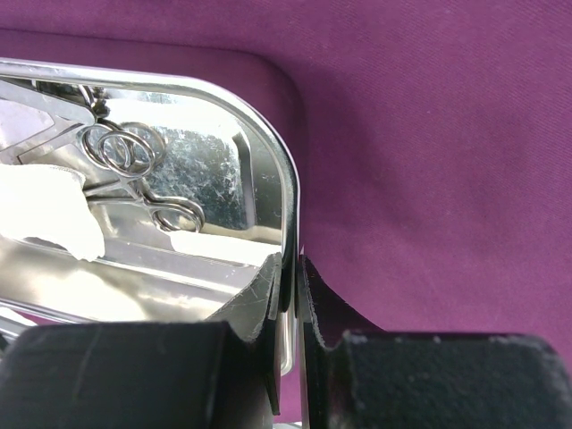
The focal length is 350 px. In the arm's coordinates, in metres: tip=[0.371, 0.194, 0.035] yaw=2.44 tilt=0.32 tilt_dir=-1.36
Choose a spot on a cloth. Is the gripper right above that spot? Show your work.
Cloth: pixel (438, 196)
Spot straight below the gripper: (303, 226)
Error right in the picture ~ 0.054 m
Error up in the picture ~ 0.029 m
Picture right, in the arm's axes = (cos(yaw), sin(yaw)) = (cos(2.44), sin(2.44)) = (-0.764, 0.645)
Picture up, in the arm's axes = (-sin(yaw), cos(yaw)) = (-0.645, -0.764)
Move = error right * picture right + error up * picture up = 0.054 * (-0.764, 0.645) + 0.029 * (-0.645, -0.764) = (-0.060, 0.013) m
Goal = tip + move = (0.371, 0.194) + (-0.060, 0.013) = (0.311, 0.207) m
Length of the move = sqrt((-0.060)**2 + 0.013**2) = 0.061 m
Lined up (within 0.02 m)? 0.061 >= 0.02, so no
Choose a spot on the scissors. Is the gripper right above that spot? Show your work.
Scissors: pixel (130, 169)
Spot straight below the gripper: (303, 226)
Error right in the picture ~ -0.083 m
Error up in the picture ~ 0.023 m
Picture right, in the arm's axes = (cos(yaw), sin(yaw)) = (cos(2.44), sin(2.44)) = (-0.764, 0.645)
Picture up, in the arm's axes = (-sin(yaw), cos(yaw)) = (-0.645, -0.764)
Move = error right * picture right + error up * picture up = -0.083 * (-0.764, 0.645) + 0.023 * (-0.645, -0.764) = (0.049, -0.071) m
Goal = tip + move = (0.371, 0.194) + (0.049, -0.071) = (0.420, 0.123) m
Length of the move = sqrt(0.049**2 + (-0.071)**2) = 0.086 m
Lined up (within 0.02 m)? 0.086 >= 0.02, so no
